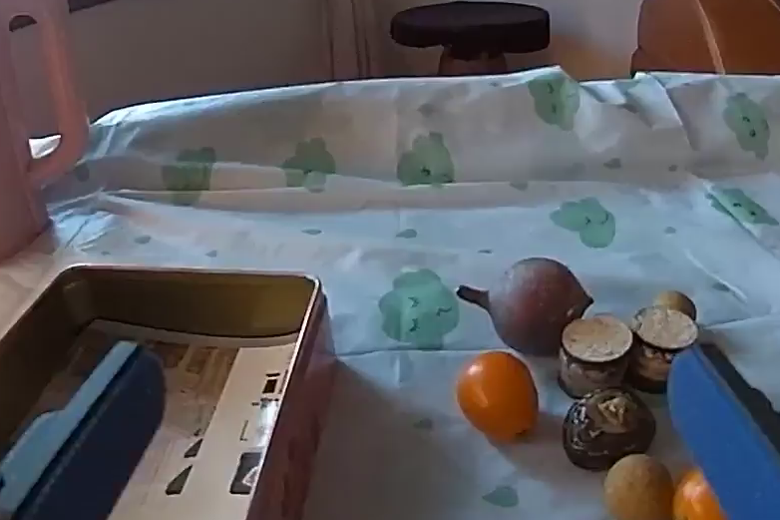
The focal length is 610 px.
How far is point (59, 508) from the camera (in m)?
0.066
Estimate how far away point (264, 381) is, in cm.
27.4
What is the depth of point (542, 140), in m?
0.481
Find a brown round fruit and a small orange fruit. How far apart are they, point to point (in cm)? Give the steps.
Brown round fruit: at (639, 489), depth ≈ 18.6 cm
Small orange fruit: at (495, 390), depth ≈ 23.5 cm
Offset across the image ≈ 5.3 cm
Depth offset = 23.5 - 18.6 = 4.9 cm
Total distance = √(offset across the image² + depth offset²) = √(5.3² + 4.9²) = 7.2 cm
